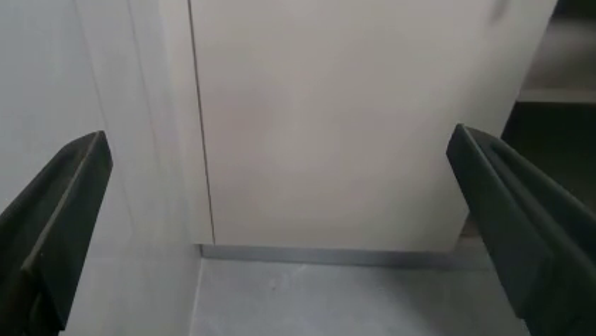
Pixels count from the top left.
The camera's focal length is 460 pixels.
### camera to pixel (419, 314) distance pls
863 mm.

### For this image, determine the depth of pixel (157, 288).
571 mm.

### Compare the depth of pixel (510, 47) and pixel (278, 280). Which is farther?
Pixel (278, 280).

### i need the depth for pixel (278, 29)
584 mm.

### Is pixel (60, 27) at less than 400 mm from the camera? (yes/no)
Yes.

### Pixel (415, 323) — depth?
847 mm.

